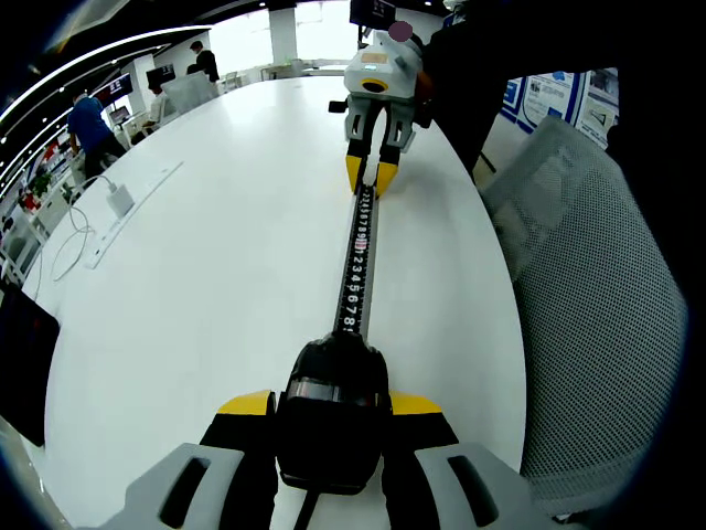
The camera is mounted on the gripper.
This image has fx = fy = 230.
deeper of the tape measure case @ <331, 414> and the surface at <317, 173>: The surface at <317, 173>
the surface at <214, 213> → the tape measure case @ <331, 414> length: 28.6 centimeters
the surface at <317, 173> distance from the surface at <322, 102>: 52.5 centimeters
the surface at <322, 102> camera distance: 61.3 centimeters
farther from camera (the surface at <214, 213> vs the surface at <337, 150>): The surface at <337, 150>
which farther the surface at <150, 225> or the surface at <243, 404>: The surface at <150, 225>
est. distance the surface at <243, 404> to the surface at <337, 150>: 39.6 centimeters
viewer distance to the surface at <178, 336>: 17.4 centimeters
